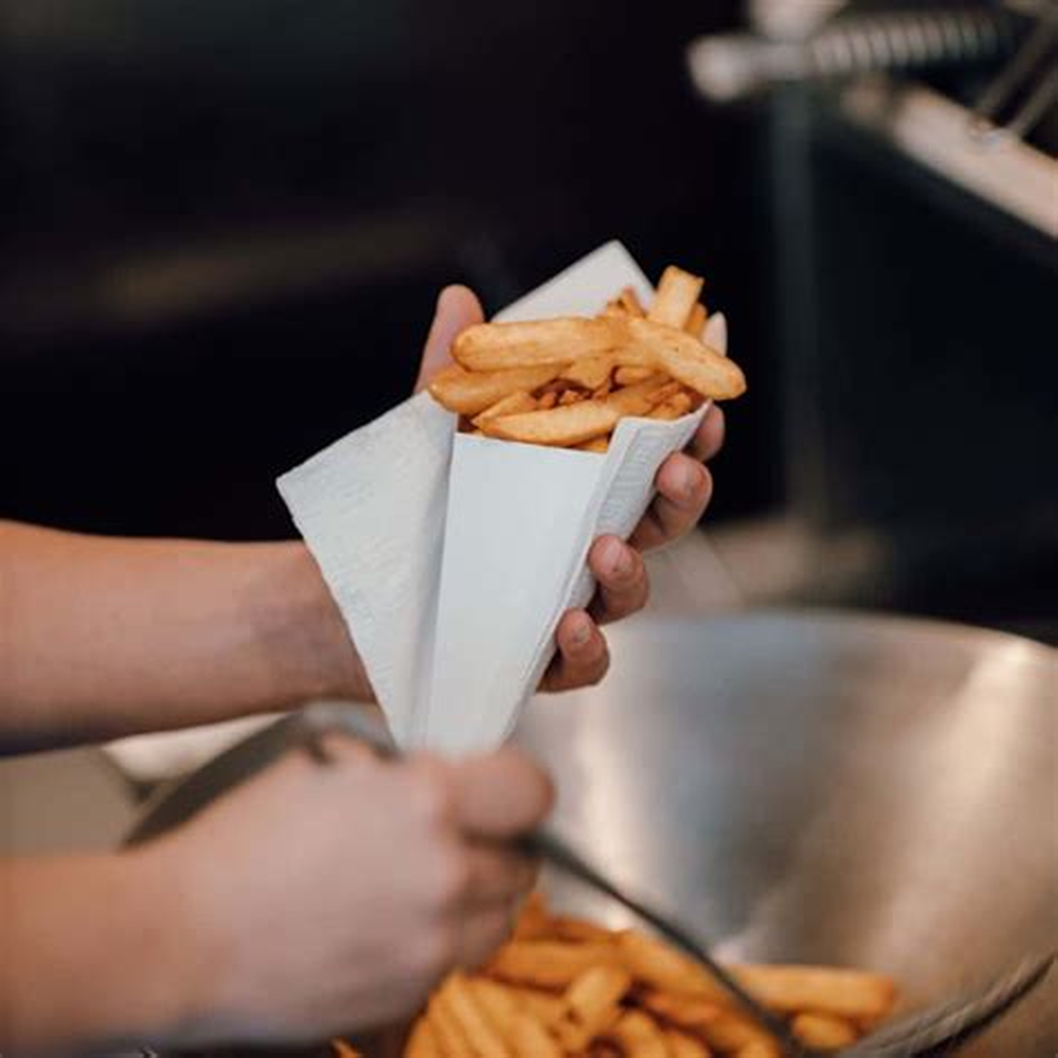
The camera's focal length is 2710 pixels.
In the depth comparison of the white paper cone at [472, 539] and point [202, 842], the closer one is point [202, 842].
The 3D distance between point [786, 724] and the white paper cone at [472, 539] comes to 8 inches.
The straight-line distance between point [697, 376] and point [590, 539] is 3 inches.
